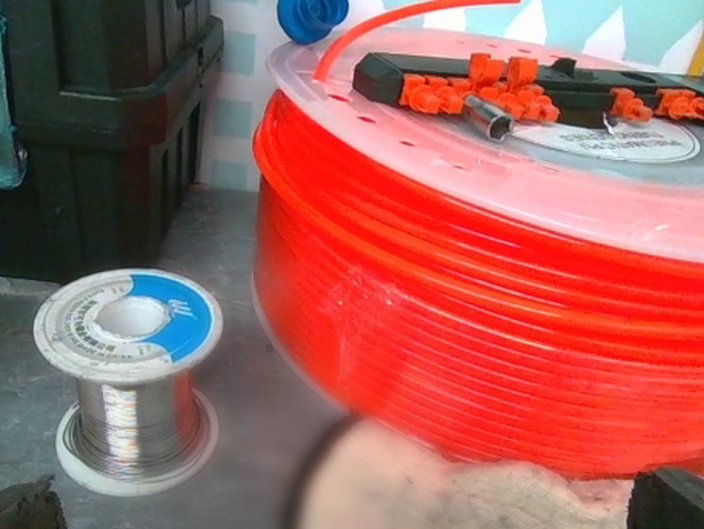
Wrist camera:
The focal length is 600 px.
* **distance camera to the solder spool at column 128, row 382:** 18.6 cm
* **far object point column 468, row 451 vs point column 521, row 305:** Point column 468, row 451
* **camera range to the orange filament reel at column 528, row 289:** 20.7 cm
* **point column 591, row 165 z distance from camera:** 25.2 cm
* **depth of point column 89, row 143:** 26.1 cm
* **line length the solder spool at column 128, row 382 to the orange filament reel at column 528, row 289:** 13.7 cm
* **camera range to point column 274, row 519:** 21.8 cm
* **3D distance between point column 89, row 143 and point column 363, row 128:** 12.2 cm
